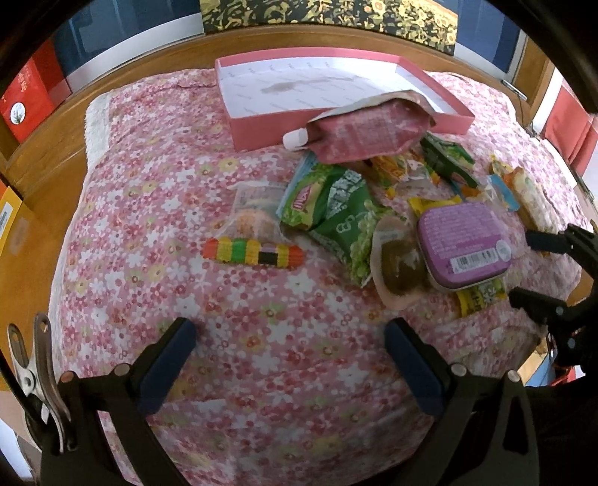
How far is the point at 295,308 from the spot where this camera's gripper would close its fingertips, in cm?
2.3

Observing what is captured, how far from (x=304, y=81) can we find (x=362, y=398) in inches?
11.83

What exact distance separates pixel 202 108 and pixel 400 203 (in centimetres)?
21.3

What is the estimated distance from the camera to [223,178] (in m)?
0.143

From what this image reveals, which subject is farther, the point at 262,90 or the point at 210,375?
the point at 262,90

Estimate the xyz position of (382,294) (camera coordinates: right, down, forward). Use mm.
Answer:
(45, 19, 104)

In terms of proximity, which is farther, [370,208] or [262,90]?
[262,90]

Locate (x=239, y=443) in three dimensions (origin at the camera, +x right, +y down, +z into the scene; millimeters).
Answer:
(-22, 81, 72)

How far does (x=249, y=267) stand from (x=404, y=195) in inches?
4.47

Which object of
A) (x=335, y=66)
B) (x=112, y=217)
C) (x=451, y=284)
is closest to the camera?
(x=451, y=284)

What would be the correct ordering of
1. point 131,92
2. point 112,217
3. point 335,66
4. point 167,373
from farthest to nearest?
1. point 335,66
2. point 131,92
3. point 112,217
4. point 167,373

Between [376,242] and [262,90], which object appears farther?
[262,90]

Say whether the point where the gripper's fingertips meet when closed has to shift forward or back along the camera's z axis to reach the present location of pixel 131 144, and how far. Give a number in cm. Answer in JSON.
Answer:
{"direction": "forward", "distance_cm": 3.2}

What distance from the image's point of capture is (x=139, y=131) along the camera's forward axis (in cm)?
17.4

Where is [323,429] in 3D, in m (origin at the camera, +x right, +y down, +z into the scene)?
(0.014, 0.075, 0.077)

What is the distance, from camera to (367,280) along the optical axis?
109 mm

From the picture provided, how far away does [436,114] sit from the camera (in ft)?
0.527

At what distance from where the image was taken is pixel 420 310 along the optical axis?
0.105 metres

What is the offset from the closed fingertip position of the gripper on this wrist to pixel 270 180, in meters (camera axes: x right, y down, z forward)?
(-0.012, -0.083, 0.012)

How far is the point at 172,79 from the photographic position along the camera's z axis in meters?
0.190

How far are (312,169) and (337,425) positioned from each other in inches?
5.12

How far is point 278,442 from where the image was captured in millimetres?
74

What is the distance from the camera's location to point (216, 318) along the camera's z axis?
0.106 meters

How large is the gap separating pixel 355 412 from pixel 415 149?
175mm

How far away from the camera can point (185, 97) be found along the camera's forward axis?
0.672 ft

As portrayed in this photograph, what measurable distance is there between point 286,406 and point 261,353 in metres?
0.028

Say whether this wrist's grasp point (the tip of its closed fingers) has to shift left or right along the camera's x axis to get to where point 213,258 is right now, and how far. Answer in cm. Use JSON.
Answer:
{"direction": "left", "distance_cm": 4.0}
